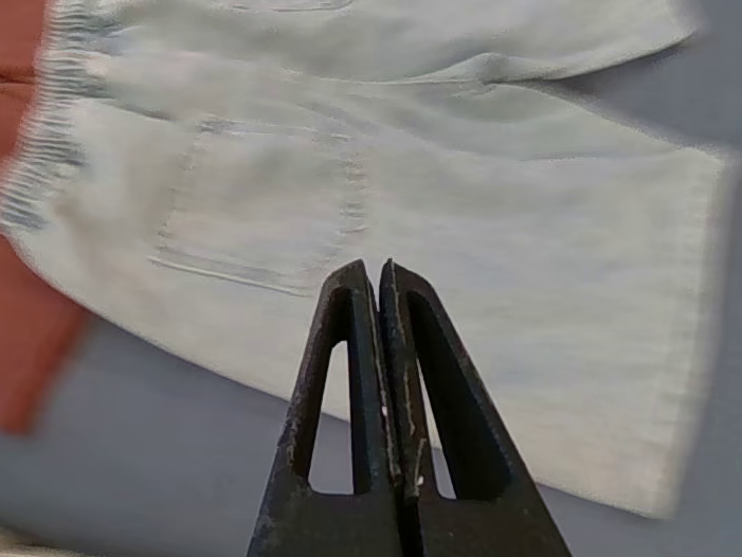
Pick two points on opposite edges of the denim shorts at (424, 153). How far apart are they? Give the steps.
Real size: about 55.2 cm
Edge pixels: (43, 46), (719, 237)
Size in the image = sqrt((719 - 43)^2 + (237 - 46)^2) = 702 px
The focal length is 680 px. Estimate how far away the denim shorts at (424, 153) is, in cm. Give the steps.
Distance from the camera = focal length * real size / size in the image = 680 * 55.2 / 702 = 53.5 cm
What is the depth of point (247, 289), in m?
0.51
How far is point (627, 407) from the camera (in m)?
0.47
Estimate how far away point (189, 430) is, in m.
0.49
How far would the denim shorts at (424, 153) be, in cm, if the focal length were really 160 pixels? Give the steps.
Distance from the camera = focal length * real size / size in the image = 160 * 55.2 / 702 = 12.6 cm
